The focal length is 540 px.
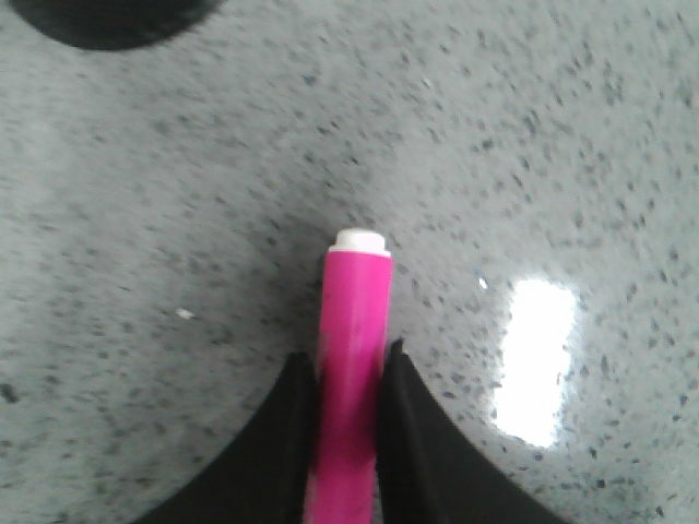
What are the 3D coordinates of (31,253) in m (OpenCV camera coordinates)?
(-0.089, 0.004, 0.152)

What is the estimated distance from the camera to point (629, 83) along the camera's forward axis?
0.143 m

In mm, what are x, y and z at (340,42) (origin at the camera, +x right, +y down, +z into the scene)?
(-3, -56, 152)

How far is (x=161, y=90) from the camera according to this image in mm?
155

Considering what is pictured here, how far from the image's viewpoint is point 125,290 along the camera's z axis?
14.7 cm

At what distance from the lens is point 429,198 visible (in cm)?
14.4

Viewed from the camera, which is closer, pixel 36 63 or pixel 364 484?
pixel 364 484

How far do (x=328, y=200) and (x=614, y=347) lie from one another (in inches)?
3.19

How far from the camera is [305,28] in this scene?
0.154m

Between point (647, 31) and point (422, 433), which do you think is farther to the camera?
point (647, 31)

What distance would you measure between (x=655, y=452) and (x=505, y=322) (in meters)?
0.045

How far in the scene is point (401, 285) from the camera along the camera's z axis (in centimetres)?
14.1

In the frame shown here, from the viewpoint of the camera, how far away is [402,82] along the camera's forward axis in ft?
0.489

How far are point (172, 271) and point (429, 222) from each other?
0.233 feet

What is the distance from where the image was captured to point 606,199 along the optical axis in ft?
0.455

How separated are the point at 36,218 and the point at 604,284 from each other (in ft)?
0.505

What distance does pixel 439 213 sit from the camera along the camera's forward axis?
0.468 feet

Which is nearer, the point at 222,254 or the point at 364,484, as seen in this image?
the point at 364,484

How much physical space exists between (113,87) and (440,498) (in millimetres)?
142

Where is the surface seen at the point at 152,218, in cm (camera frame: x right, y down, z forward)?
(-5.5, -0.6, 15.0)

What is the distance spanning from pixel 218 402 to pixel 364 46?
0.104 meters

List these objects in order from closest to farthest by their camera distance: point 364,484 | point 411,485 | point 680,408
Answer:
1. point 411,485
2. point 364,484
3. point 680,408

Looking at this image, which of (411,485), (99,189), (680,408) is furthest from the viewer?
(99,189)
